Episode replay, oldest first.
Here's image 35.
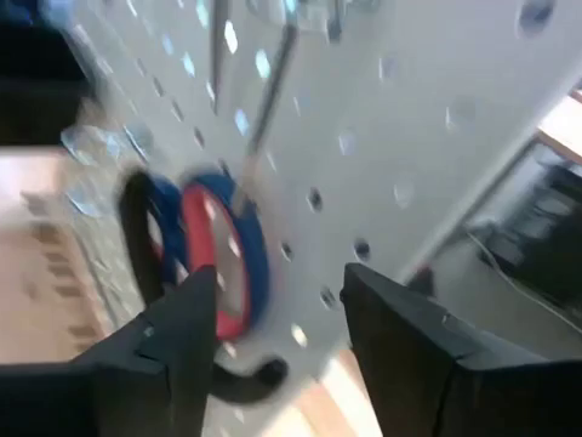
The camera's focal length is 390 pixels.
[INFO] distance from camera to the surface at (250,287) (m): 0.165
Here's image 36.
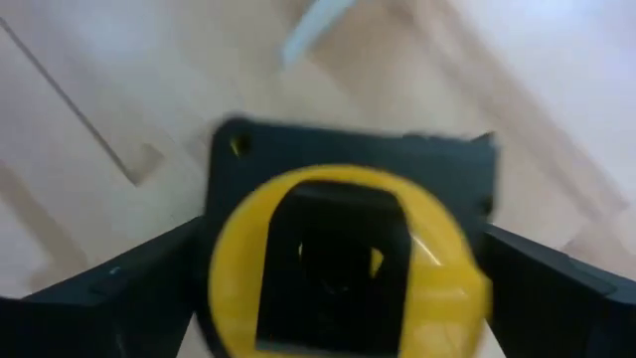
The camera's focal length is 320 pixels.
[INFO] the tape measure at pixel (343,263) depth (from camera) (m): 0.067
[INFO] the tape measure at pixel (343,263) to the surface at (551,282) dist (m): 0.046
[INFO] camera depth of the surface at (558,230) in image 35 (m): 1.828
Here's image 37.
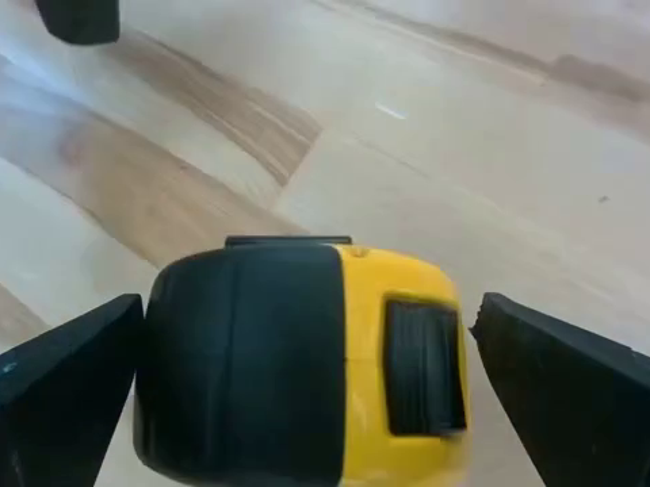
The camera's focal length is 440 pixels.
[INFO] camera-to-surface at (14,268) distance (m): 0.179
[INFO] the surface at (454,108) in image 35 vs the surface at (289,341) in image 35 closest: surface at (454,108) in image 35
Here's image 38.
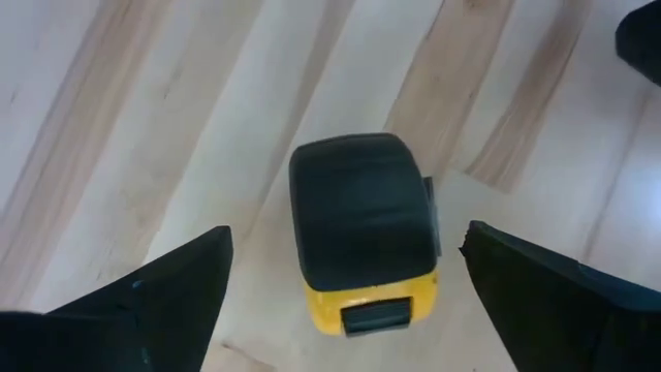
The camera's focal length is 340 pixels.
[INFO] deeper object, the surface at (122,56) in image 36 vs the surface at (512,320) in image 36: surface at (122,56) in image 36
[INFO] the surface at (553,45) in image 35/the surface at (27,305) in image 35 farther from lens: surface at (27,305) in image 35
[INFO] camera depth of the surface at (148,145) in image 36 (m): 0.125
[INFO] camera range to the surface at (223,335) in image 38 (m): 0.182
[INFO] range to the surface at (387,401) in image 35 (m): 0.083
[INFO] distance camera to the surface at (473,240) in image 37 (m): 0.161
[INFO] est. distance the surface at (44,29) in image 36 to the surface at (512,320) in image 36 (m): 0.189
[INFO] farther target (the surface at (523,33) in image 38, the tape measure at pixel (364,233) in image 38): surface at (523,33) in image 38
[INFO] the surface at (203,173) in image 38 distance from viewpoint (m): 0.183
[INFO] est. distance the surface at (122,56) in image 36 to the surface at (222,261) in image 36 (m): 0.102
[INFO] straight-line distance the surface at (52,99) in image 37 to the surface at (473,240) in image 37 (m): 0.201
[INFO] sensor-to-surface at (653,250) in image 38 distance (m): 0.202
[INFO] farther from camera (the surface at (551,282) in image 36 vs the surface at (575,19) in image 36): surface at (575,19) in image 36
